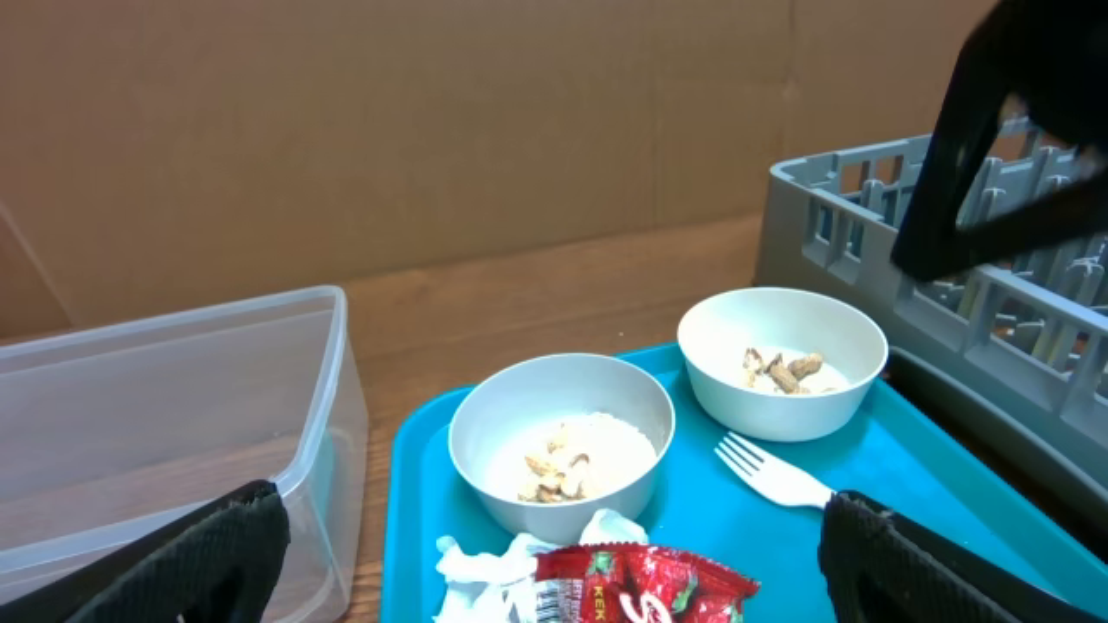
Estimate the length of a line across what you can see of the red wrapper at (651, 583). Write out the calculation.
Physical size ≈ 7.7 cm
Edge pixels: (537, 583), (755, 583)
Apparent size = 755 - 537 = 218 px
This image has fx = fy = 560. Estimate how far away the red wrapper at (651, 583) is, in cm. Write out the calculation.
Distance from the camera = focal length * physical size / apparent size = 560 * 7.7 / 218 = 19.8 cm
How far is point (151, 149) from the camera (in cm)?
52.7
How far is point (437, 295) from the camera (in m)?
0.555
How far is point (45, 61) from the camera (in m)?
0.483
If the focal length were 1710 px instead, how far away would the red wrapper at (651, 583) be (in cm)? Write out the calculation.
Distance from the camera = focal length * physical size / apparent size = 1710 * 7.7 / 218 = 60.4 cm
